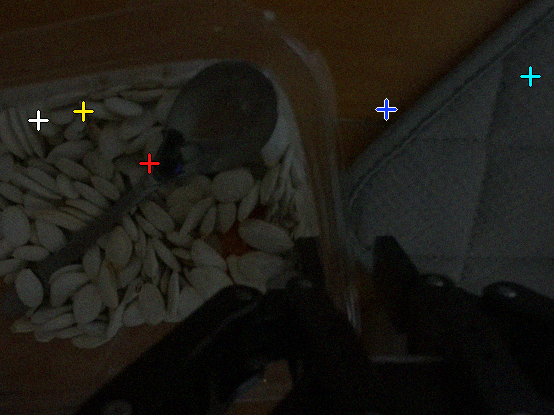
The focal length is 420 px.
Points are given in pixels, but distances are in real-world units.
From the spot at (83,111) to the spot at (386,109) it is 0.123 m.
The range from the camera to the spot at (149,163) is 0.171 m.
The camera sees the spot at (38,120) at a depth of 0.171 m.
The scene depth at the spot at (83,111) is 0.169 m.
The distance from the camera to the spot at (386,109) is 0.174 m.
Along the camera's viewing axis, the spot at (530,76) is 0.158 m out.
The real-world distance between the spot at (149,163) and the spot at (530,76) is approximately 0.149 m.
